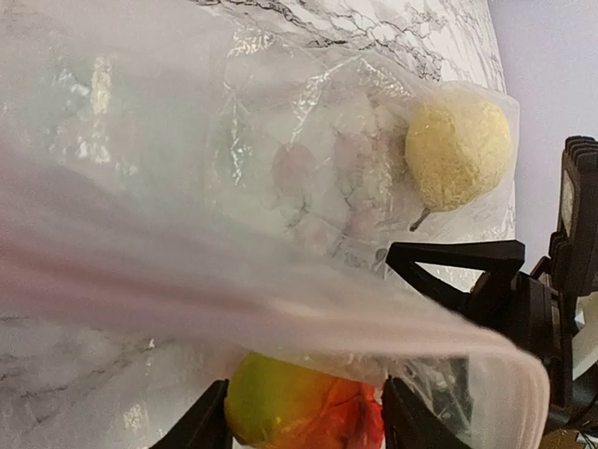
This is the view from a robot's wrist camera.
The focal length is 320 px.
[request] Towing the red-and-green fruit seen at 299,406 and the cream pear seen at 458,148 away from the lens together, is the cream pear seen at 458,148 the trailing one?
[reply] no
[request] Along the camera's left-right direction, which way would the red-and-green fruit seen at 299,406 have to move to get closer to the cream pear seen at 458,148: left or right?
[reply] right
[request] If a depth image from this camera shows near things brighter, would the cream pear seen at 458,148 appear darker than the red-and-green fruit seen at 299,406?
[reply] yes
